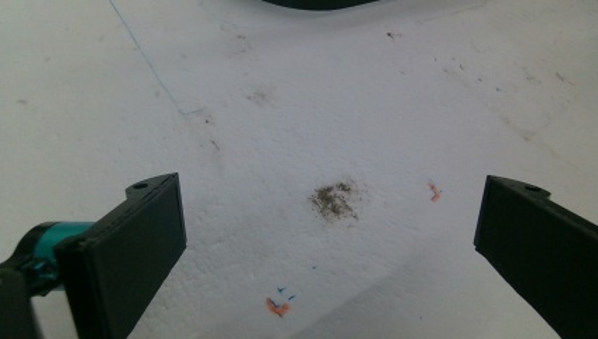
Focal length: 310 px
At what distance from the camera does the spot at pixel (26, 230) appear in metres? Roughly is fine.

I'd say 0.12m.

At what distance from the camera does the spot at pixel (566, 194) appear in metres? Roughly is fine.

I'd say 0.18m.

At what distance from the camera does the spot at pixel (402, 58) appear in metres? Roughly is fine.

I'd say 0.22m.

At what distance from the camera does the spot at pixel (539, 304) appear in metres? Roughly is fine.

I'd say 0.07m.

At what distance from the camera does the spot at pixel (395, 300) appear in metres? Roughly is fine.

I'd say 0.13m.

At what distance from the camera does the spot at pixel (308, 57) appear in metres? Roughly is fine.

I'd say 0.20m.

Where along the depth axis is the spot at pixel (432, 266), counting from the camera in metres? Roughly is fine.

I'd say 0.14m.

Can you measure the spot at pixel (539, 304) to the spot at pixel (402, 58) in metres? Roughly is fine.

Just about 0.19m.

